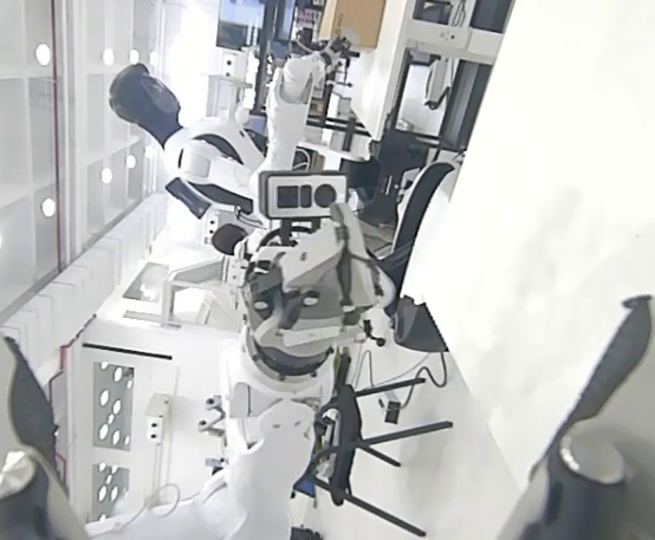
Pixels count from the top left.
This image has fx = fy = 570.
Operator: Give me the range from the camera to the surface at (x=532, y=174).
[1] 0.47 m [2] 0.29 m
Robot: [1]
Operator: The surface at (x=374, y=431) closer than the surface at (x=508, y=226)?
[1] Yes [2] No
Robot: [2]
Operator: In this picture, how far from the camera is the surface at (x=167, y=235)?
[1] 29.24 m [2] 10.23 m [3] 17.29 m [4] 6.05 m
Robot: [4]
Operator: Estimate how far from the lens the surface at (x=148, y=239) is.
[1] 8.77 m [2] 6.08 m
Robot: [2]
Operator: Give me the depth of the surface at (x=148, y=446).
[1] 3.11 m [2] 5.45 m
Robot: [2]
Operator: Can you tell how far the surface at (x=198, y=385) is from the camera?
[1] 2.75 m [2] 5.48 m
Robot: [2]
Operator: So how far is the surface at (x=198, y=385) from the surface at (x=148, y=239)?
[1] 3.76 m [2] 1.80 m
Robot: [2]
